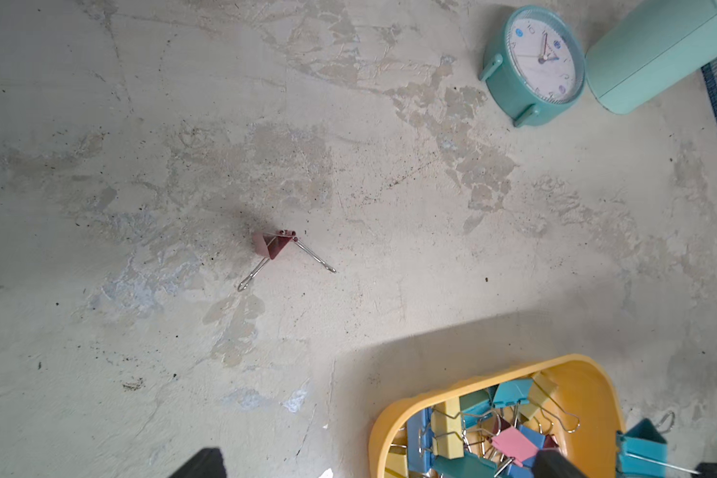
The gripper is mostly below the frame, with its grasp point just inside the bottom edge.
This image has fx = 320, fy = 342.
For this image, determine the depth of the pink clip at <510, 441>. Use millimetres.
308 millimetres
Is the gripper currently to the right of the pink clip at <510, 441>, so that it must move left? Write 1 for yes and 0 for no.
0
